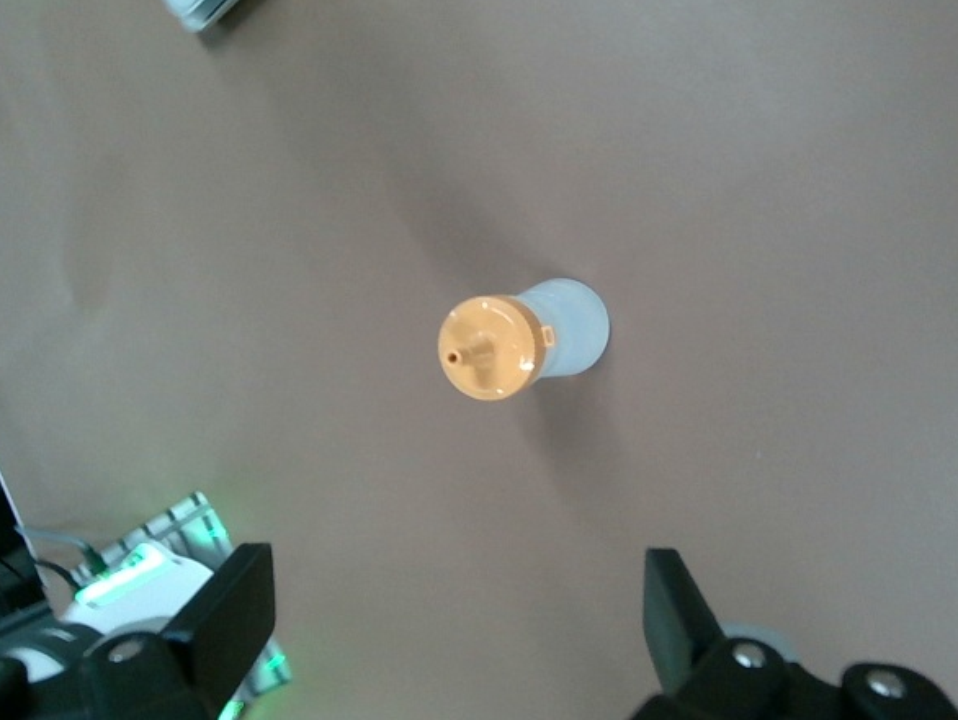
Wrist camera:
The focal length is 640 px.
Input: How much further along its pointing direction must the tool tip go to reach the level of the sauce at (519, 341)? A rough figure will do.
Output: 15 cm.
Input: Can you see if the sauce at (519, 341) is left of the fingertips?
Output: No.
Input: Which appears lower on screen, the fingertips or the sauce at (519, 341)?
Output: The fingertips.
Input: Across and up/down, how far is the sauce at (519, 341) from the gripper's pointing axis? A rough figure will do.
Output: Right 2 cm and up 4 cm.
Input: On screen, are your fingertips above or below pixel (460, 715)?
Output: Above.
